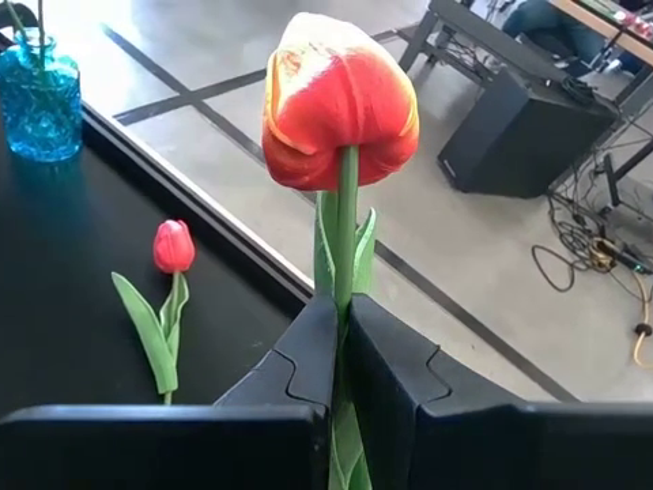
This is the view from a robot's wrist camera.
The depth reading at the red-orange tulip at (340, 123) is nine centimetres.
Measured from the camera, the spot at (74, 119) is thirty-nine centimetres away.
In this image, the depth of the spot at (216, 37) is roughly two hundred thirty-one centimetres.
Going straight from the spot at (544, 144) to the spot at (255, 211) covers one hundred forty-one centimetres.
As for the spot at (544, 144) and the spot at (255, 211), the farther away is the spot at (544, 144).
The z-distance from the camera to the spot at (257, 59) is two hundred thirty-three centimetres.
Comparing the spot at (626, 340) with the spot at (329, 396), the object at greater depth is the spot at (626, 340).
